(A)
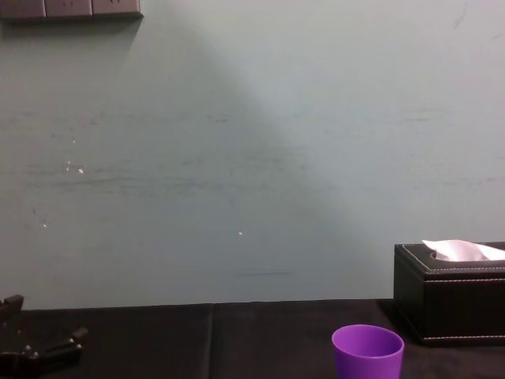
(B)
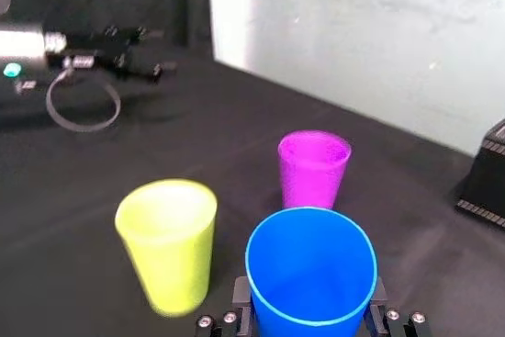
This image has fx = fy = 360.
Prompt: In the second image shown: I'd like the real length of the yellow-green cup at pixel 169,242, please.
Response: Estimated 97 mm.

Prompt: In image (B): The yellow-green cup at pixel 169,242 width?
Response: Close to 58 mm.

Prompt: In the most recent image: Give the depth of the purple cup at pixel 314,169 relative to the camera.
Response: The purple cup at pixel 314,169 sits about 300 mm away.

